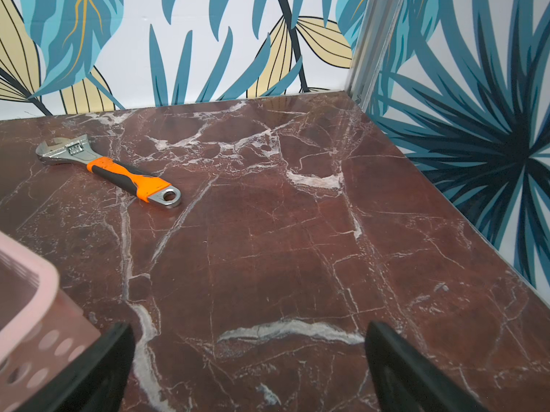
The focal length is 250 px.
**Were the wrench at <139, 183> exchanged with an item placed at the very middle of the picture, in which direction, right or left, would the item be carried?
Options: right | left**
left

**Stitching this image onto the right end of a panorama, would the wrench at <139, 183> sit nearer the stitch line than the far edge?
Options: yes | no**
yes

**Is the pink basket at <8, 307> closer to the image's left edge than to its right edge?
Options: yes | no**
yes

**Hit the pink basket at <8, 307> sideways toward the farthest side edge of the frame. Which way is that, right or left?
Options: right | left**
right

